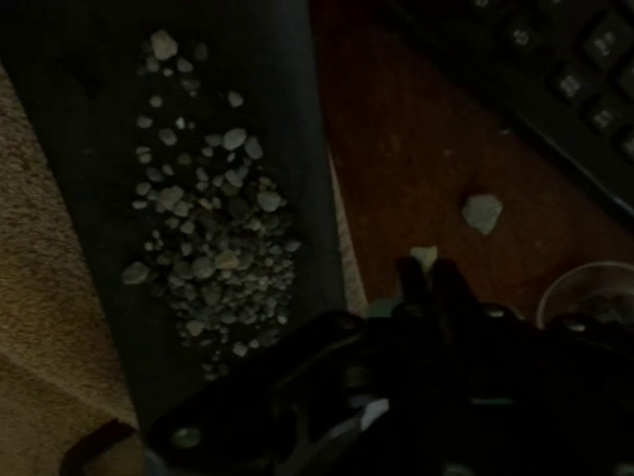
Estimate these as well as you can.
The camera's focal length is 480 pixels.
Pixel x=26, y=315 lies at roughly 21.4 cm from the camera.
As far as I can tell, pixel x=225, y=256 is 19.4 cm from the camera.
Relative to the camera, pixel x=12, y=70 sits at a depth of 17.0 cm.
When pixel x=266, y=116 and pixel x=473, y=280 are compared by distance to the camera, the closer is pixel x=266, y=116.
From the viewpoint of this photo, pixel x=429, y=147 is 20.0 cm away.
